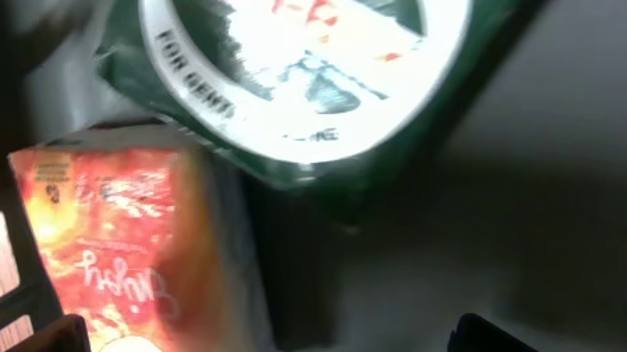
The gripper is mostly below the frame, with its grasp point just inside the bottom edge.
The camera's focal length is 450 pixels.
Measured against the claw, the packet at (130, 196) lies left.
